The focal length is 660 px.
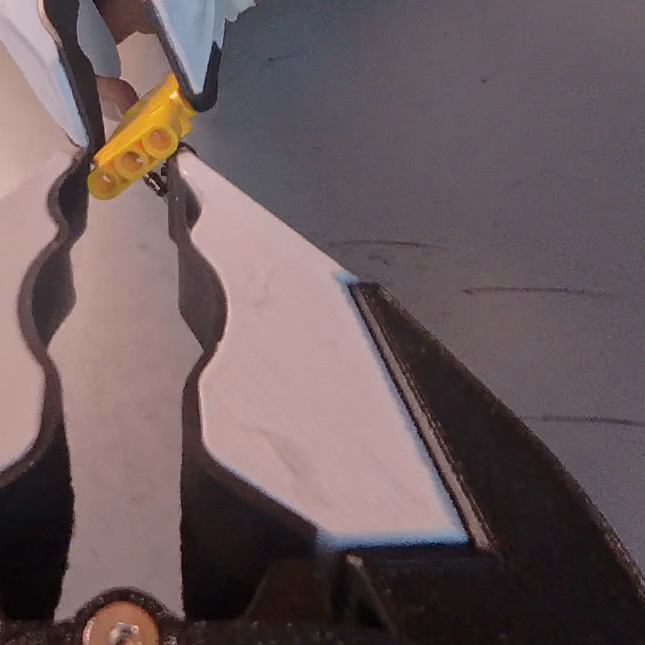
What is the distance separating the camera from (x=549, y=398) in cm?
19.5

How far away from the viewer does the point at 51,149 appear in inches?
9.60

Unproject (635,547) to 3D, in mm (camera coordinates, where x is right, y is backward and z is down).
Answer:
(63, -179, 47)

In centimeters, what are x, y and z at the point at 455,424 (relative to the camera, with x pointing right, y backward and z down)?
(1.3, -8.5, 1.1)

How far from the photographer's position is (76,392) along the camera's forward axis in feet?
0.64

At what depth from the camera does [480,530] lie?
0.246 feet

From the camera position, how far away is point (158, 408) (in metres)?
0.19

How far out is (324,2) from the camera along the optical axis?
0.28 m

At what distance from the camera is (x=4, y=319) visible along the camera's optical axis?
82 millimetres

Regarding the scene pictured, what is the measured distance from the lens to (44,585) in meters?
0.17

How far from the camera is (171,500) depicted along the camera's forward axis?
7.14 inches
